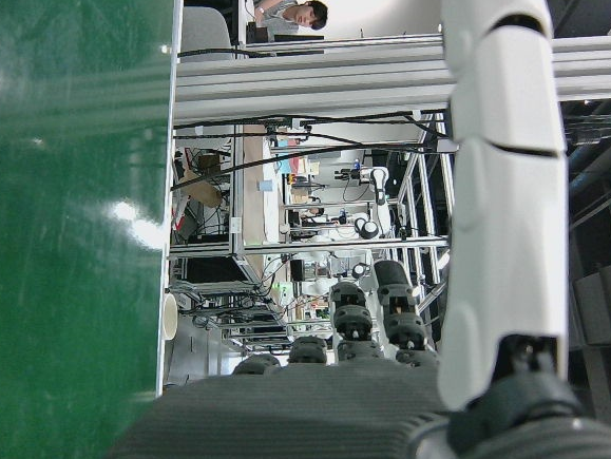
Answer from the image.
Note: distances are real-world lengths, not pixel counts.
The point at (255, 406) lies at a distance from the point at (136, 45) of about 30.1 centimeters.
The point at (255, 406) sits 8.8 centimeters from the camera.
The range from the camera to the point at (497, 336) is 7.3 centimeters.
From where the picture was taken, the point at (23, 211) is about 18.6 centimeters away.
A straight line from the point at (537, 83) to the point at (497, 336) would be 4.1 centimeters long.
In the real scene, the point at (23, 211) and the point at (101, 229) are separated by 6.6 centimeters, point to point.
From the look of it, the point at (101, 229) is 25.2 centimeters from the camera.
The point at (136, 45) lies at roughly 32.6 centimeters from the camera.
